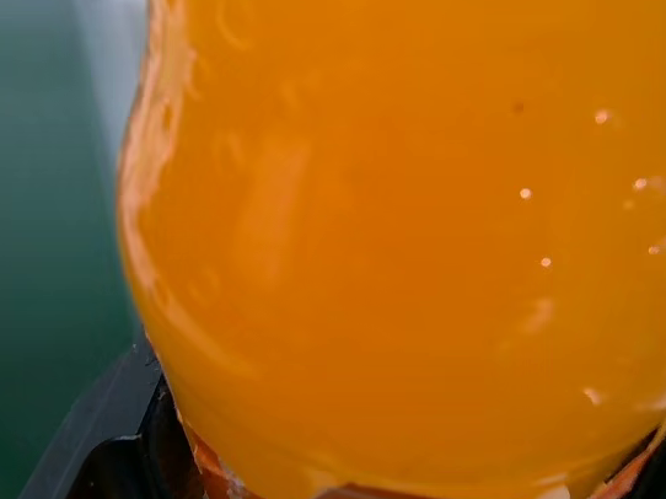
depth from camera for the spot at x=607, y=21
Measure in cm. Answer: 5.0 cm
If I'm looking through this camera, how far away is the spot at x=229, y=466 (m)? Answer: 0.060 m
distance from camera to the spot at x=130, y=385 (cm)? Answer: 6.5 cm
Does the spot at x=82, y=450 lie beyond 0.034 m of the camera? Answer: Yes
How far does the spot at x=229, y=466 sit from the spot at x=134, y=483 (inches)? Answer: 0.6 in
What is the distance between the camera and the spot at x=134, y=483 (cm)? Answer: 6.3 cm
